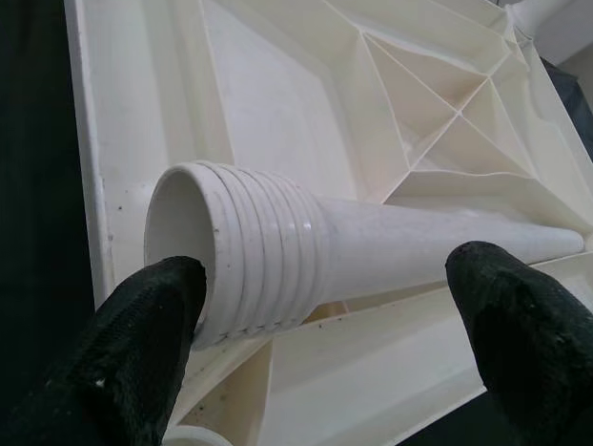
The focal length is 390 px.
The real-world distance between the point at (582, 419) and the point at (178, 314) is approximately 3 in.
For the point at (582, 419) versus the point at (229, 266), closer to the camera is the point at (582, 419).
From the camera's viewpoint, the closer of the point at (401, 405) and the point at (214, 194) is the point at (214, 194).
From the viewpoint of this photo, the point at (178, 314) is 3 in away.
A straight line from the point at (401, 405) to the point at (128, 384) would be 5 in long.
